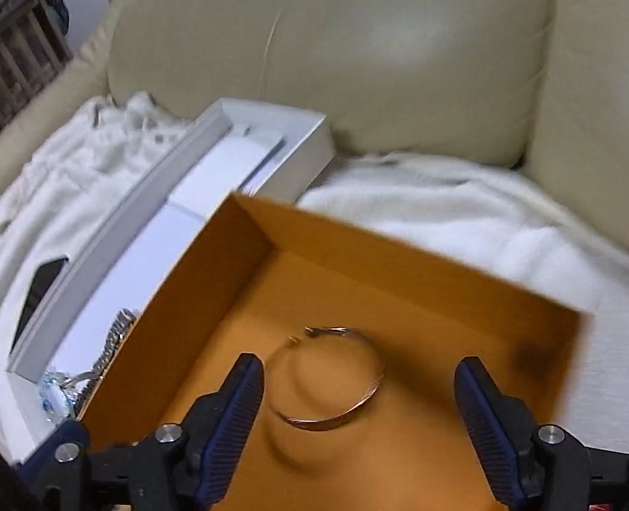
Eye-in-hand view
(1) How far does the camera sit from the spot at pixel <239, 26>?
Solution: 13.3 inches
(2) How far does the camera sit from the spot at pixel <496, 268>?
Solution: 8.4 inches
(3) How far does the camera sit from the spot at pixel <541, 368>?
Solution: 6.2 inches
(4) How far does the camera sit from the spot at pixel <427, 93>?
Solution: 10.1 inches
